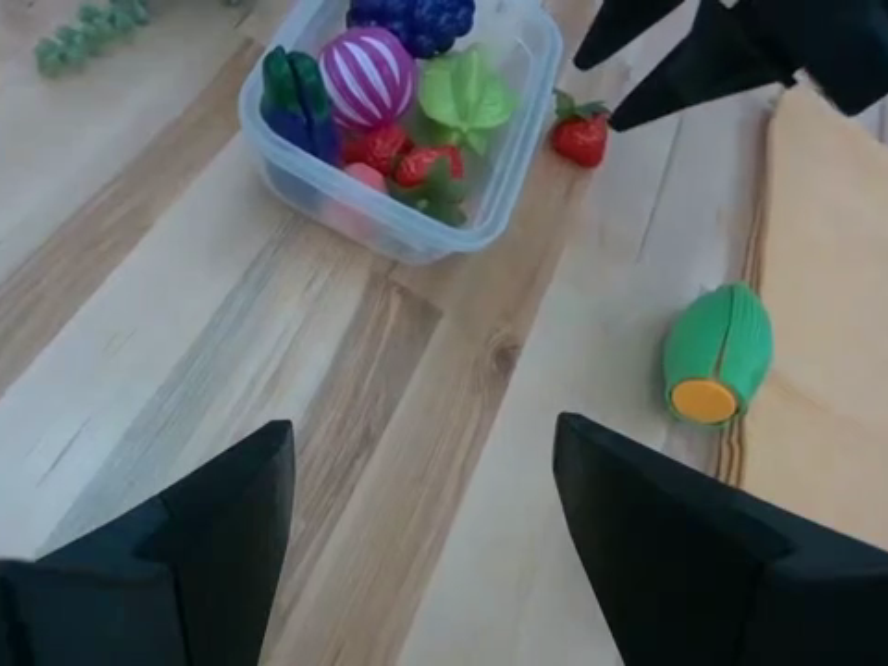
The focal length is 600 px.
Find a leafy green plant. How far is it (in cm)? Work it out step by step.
Location: (465, 95)
Edges: (431, 59), (489, 136)
Span in pixels = sqrt((489 - 431)^2 + (136 - 59)^2) = 96 px
Actual span: about 4.8 cm
Distance = focal length * actual span / span in pixels = 600 * 4.8 / 96 = 30.0 cm
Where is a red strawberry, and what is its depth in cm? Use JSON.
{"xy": [411, 169], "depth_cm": 26.2}
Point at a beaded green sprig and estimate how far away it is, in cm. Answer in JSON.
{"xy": [78, 45], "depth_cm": 27.6}
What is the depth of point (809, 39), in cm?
22.1
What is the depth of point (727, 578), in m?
0.062
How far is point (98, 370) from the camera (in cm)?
23.1
